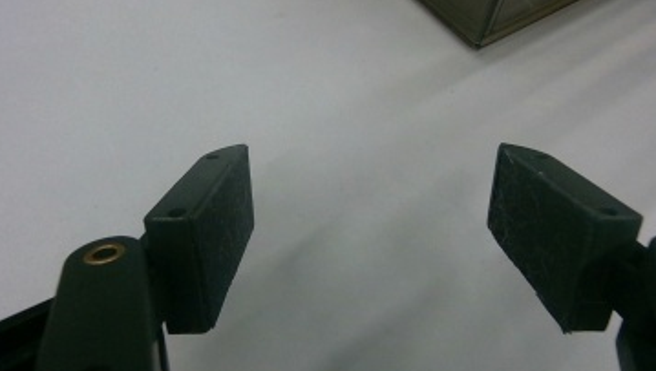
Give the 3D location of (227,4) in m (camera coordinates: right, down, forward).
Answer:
(-0.045, -0.082, 0.178)

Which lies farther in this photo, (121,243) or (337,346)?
(337,346)

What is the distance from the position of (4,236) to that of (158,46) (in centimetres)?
8.8

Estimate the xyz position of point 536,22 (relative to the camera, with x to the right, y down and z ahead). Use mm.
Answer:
(94, -73, 172)

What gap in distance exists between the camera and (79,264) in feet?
0.217

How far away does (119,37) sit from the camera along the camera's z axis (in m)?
0.166

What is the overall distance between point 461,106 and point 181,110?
0.104 m

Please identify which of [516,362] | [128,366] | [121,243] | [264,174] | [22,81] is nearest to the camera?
[128,366]

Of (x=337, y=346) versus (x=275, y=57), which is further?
(x=275, y=57)

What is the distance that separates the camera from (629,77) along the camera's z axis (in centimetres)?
15.6

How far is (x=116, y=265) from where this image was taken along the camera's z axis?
0.065 meters

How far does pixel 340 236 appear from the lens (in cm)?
12.2

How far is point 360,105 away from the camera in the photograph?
148 mm

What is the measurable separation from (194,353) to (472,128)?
0.379 ft

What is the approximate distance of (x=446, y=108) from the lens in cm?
14.7

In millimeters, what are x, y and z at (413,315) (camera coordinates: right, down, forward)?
(24, 36, 110)

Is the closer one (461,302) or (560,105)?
(461,302)

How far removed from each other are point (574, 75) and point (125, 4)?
0.195m

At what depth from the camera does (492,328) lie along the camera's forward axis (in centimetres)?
10.8

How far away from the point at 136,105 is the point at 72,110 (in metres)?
0.022

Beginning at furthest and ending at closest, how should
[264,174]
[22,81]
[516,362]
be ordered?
[22,81] → [264,174] → [516,362]

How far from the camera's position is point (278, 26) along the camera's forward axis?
0.560ft

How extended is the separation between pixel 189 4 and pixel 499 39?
0.137 m
